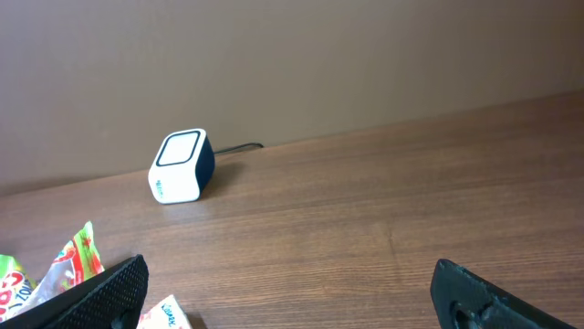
> Would it be a mistake to say the scanner at pixel (181, 166) is farther from the camera than the packet at pixel (165, 315)?
No
> Is the claim 'the packet at pixel (165, 315) is nearer the camera than the scanner at pixel (181, 166)' true?
Yes
